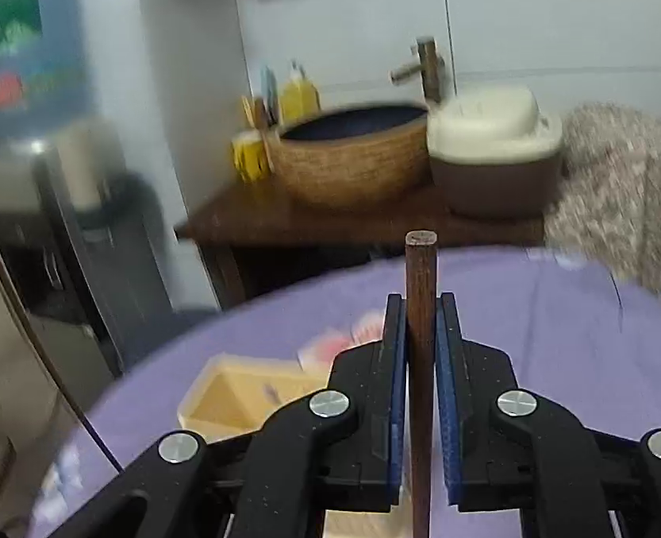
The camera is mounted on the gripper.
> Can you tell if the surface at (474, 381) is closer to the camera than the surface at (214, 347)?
yes
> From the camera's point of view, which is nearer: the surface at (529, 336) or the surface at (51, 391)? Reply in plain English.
The surface at (529, 336), by the look of it.
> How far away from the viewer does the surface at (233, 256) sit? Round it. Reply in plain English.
110 centimeters from the camera.
